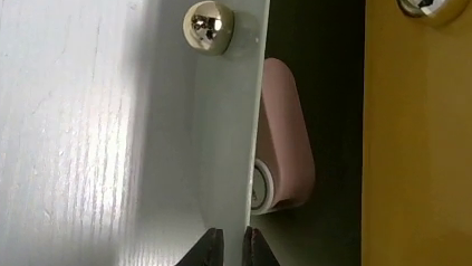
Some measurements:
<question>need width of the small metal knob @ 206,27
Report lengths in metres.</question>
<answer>0.022 m.</answer>
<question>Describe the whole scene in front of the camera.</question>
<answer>A pale grey panel with a shiny round metal knob fills the left side, and a yellow-orange panel with another metal knob is on the right. In the dark gap between them is a pink object with rounded ends and a pale circular part near its lower end. The dark tips of a gripper show at the bottom edge.</answer>
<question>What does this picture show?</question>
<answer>It shows a pink rounded object in a dark gap between a pale grey panel and a yellow-orange panel, each with a shiny metal knob.</answer>
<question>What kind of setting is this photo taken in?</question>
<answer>It looks like a piece of furniture with a drawer or cabinet that is partly open, with a dark space inside.</answer>
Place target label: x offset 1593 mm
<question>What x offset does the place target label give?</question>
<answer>1593 mm</answer>
